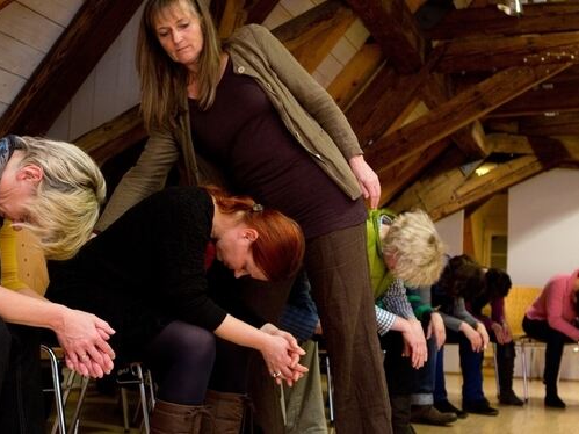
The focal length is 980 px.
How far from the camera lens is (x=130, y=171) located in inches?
94.3

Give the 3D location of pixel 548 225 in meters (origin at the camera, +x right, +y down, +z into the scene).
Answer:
(2.36, 0.08, 8.98)

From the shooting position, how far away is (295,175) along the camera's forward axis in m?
2.22

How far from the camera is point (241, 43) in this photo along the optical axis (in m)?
2.25

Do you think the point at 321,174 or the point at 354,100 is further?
the point at 354,100

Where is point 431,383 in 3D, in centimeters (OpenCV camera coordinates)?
(62, 73, 429)

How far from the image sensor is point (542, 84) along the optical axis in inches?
297

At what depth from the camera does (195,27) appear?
2.18m

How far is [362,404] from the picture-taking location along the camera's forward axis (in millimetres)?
2281

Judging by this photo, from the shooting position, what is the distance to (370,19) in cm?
522

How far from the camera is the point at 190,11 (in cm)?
217

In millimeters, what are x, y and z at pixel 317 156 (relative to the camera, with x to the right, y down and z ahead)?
(62, -137, 2199)

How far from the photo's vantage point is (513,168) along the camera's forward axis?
8.92m

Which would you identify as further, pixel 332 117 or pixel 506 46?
pixel 506 46

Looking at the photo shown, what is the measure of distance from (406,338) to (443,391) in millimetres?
1823

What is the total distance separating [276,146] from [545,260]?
7.14 m

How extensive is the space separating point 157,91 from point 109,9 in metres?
1.78

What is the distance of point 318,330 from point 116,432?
3.33 feet

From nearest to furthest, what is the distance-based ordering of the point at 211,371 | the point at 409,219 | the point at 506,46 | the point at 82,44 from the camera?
the point at 211,371
the point at 409,219
the point at 82,44
the point at 506,46

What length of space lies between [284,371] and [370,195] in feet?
1.73

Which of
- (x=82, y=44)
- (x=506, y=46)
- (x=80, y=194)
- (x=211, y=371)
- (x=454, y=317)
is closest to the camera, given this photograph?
(x=80, y=194)

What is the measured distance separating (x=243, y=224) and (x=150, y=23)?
0.53 metres
